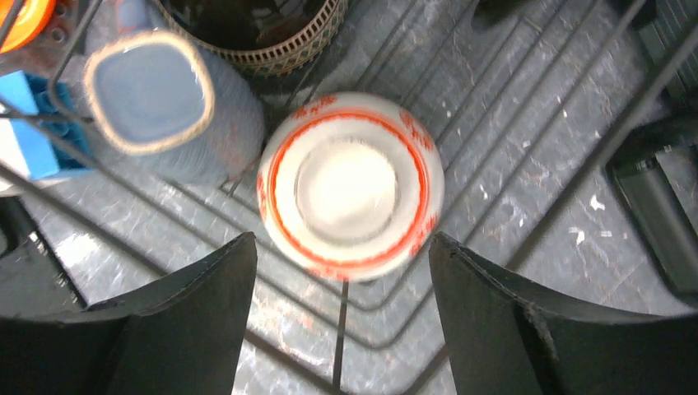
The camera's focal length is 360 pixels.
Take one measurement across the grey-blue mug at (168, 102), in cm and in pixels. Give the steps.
True size ≈ 8.1 cm
Edges: (99, 49), (248, 165)
Apparent size = √((248 - 99)² + (165 - 49)²) = 189 px
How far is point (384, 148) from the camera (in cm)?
16.9
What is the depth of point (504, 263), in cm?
24.7
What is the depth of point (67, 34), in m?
0.231
